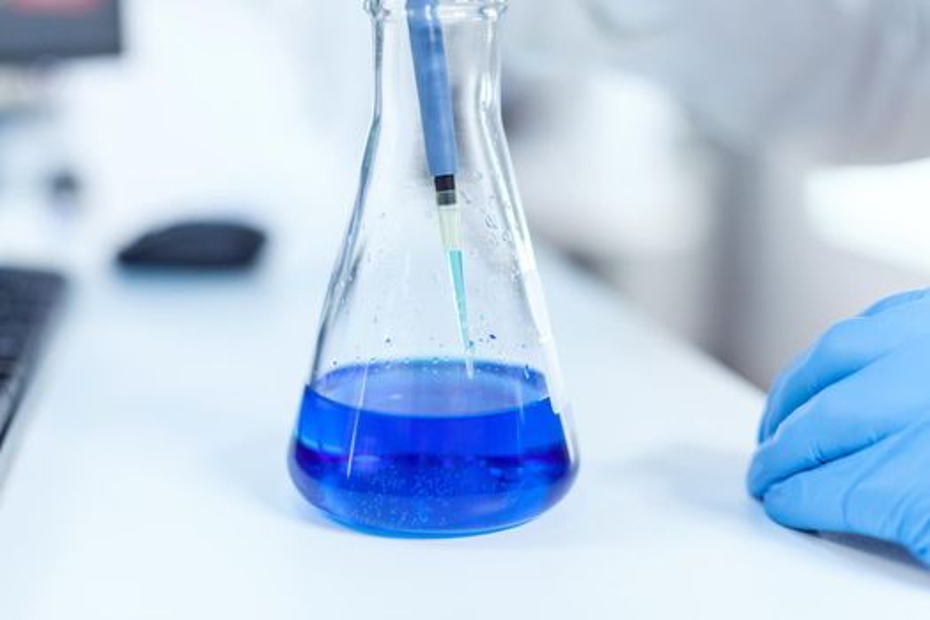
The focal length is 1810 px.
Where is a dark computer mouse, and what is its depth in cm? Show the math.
Pixel: (197, 247)
Opposite edges: (119, 254), (264, 241)
Size in the image = sqrt((264 - 119)^2 + (254 - 241)^2) = 146 px
True size ≈ 10.0 cm
Depth = focal length * true size / size in the image = 1810 * 10.0 / 146 = 124.0 cm
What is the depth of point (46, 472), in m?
0.869
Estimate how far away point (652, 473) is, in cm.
87.1
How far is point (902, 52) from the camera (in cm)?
119.2
